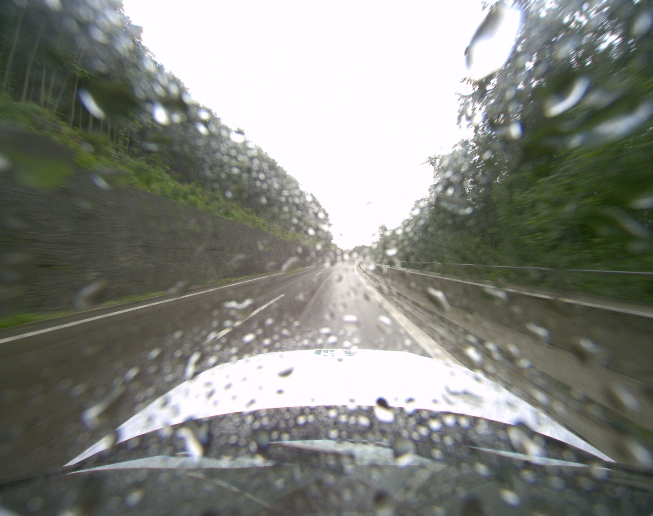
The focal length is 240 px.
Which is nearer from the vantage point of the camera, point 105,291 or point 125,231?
point 105,291

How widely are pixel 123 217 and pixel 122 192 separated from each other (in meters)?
1.34

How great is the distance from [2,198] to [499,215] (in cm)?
1802

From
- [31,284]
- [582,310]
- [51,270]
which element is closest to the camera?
[582,310]

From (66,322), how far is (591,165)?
13.3 metres

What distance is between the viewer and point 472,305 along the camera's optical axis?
5.59 m

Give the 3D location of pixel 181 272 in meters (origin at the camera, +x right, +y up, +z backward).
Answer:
(-7.71, -0.81, -12.62)

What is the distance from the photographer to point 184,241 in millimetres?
13993

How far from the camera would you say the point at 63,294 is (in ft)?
23.5

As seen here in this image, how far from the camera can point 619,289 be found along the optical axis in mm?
5665

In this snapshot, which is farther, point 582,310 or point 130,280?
point 130,280

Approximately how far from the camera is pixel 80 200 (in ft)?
28.9

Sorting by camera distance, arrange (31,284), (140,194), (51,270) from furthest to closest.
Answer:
(140,194) → (51,270) → (31,284)

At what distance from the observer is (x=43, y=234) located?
7.23 m

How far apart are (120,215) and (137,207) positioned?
4.03 feet

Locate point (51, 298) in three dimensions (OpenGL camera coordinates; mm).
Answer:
(-7692, -1125, -6712)

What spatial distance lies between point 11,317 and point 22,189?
404 cm

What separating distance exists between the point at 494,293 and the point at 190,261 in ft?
47.0

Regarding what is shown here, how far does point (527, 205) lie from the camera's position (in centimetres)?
821

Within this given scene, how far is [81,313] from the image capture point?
6.80 m

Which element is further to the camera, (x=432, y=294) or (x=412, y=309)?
(x=432, y=294)

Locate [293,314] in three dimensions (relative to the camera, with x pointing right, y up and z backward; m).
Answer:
(-1.01, -1.54, -6.54)

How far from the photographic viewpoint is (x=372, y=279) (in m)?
17.3
